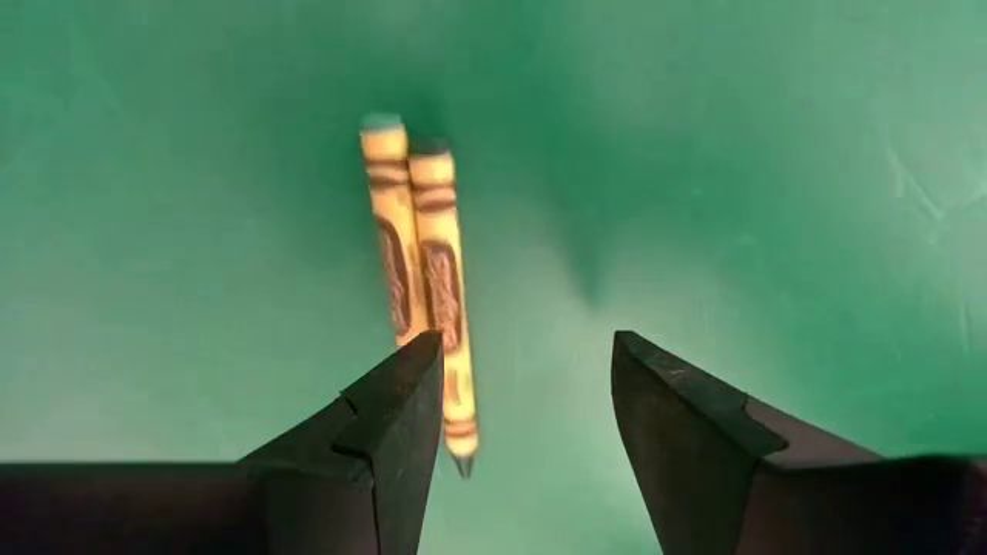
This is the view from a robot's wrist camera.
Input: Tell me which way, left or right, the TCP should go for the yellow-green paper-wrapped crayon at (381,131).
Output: Left.
